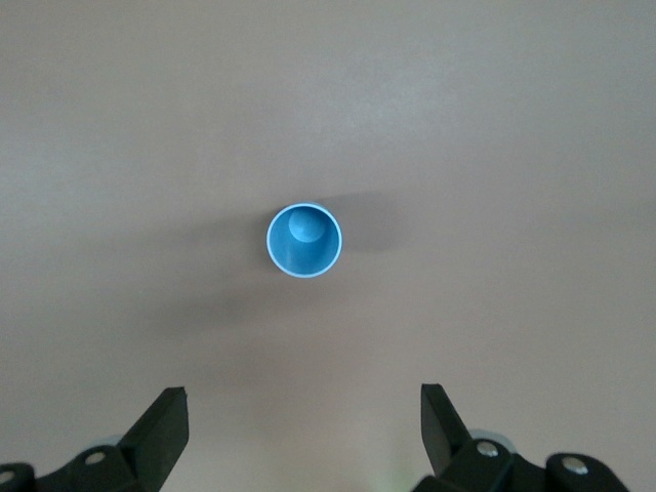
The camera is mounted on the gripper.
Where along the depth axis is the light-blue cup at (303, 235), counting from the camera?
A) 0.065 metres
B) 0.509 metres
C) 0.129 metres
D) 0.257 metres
B)
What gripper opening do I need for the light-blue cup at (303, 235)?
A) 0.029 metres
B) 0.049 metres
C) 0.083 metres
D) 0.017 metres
C)
